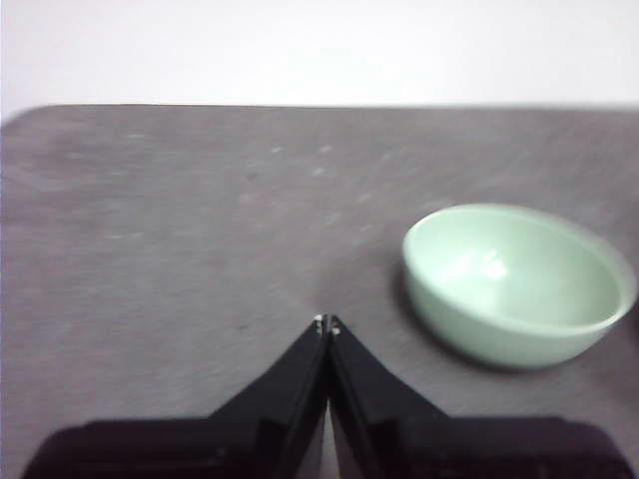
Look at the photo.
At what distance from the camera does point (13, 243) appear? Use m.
Maybe 0.377 m.

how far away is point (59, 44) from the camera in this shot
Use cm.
The camera is 66.1 cm from point (59, 44).

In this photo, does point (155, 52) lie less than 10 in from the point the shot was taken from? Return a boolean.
False

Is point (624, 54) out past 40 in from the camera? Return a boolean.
False

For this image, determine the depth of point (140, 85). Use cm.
70.8 cm, roughly.

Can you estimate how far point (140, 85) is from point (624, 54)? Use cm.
~80.6 cm

